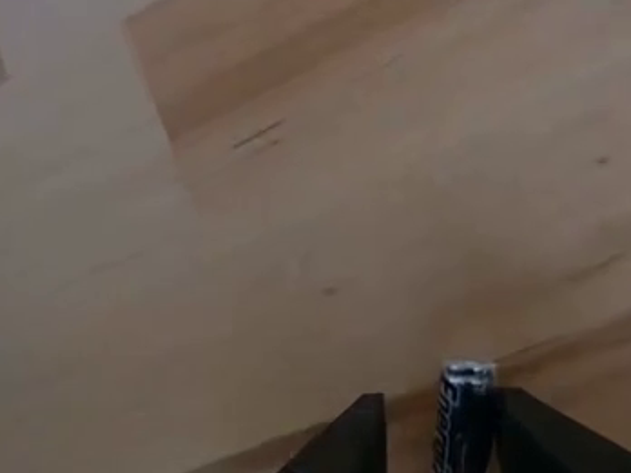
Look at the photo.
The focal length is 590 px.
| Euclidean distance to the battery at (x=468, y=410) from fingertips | 0.7 centimeters |
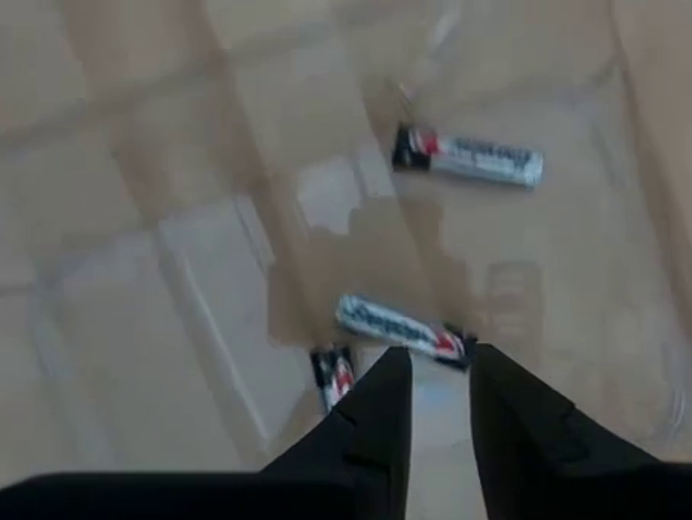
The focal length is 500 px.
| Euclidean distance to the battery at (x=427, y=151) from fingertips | 9.1 centimeters |
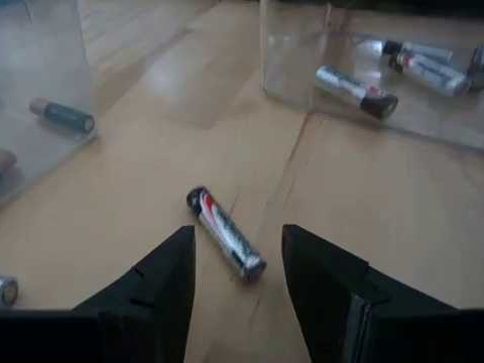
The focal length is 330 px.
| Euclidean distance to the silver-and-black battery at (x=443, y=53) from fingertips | 24.3 centimeters |
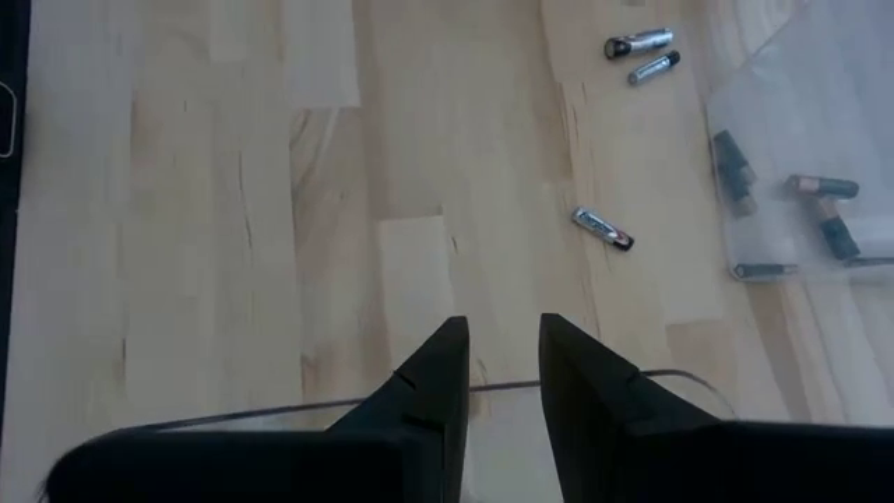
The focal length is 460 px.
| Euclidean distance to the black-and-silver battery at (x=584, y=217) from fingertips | 20.9 centimeters |
